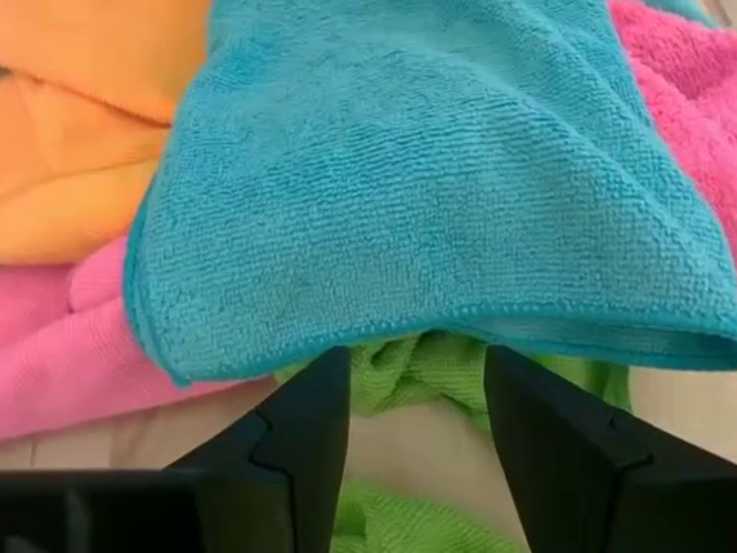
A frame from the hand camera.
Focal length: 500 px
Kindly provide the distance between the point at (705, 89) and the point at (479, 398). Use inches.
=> 6.4 in.
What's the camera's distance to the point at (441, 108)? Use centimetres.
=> 14.8 cm.
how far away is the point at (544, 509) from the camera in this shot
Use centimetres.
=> 7.8 cm.
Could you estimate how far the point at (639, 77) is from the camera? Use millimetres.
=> 199 mm.
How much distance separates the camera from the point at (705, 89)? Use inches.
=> 8.2 in.
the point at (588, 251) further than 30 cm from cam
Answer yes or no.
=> No.
